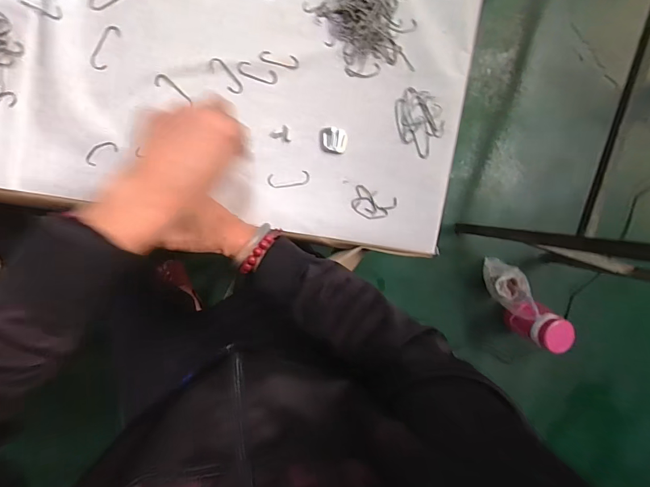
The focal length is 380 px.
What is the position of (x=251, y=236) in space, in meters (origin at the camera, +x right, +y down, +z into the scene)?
(-0.075, -0.007, 0.393)

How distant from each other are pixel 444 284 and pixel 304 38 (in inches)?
43.12

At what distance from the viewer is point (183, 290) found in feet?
3.795

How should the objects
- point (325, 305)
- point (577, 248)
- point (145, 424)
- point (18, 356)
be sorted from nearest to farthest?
point (18, 356), point (145, 424), point (325, 305), point (577, 248)

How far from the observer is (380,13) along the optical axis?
42.9 centimetres

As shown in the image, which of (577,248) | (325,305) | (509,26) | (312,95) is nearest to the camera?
(325,305)

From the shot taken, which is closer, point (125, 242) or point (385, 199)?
point (125, 242)

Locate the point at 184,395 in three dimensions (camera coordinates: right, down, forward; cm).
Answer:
(-10.4, 11.4, 28.6)

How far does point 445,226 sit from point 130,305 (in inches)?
39.61

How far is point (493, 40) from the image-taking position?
4.157 feet

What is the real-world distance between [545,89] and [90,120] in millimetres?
1359

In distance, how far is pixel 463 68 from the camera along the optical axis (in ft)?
1.491

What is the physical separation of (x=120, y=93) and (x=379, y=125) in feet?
0.927

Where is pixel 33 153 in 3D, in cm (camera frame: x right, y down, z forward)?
(-30.0, -9.3, 39.5)

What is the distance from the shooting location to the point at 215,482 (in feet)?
0.787

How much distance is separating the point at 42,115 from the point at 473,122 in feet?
4.060

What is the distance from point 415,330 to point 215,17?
382mm

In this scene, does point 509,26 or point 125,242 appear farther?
point 509,26

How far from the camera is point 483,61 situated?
50.35 inches

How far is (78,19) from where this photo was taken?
1.283 feet

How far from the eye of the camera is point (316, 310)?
0.383 m

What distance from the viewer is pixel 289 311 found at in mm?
389

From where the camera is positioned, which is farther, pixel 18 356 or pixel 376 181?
pixel 376 181
